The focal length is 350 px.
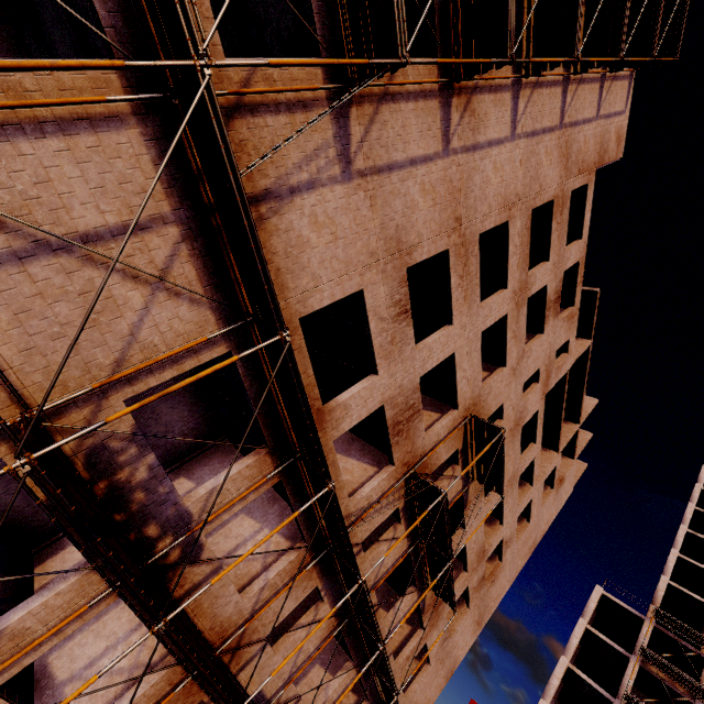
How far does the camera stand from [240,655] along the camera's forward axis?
10156 mm

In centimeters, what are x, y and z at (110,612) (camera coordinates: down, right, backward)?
(784, -727, -1060)

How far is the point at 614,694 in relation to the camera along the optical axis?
33.7 m

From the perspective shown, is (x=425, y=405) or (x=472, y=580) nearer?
(x=425, y=405)

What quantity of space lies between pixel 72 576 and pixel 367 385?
792 cm

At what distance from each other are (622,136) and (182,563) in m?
27.6

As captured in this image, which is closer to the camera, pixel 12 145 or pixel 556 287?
pixel 12 145

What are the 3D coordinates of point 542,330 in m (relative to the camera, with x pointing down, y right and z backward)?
(-1.17, 10.37, -19.12)

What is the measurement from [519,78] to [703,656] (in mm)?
45447

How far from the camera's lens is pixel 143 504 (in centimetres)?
729

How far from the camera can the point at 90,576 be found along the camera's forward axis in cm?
696

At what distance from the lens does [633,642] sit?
34438 mm

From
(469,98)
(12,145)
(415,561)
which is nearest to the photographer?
(12,145)

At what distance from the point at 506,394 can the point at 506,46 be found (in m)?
13.9

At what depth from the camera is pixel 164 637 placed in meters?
8.38

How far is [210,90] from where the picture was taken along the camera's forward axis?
478 centimetres

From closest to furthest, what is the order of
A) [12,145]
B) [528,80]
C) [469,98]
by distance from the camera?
[12,145] < [469,98] < [528,80]

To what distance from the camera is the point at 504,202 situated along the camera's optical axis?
526 inches

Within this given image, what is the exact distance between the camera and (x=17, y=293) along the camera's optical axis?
17.3ft

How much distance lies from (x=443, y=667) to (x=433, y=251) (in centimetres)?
2522

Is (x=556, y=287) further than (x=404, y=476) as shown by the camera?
Yes

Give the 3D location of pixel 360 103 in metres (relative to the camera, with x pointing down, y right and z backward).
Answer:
(-5.84, 0.19, -8.29)

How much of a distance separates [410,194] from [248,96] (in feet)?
16.4
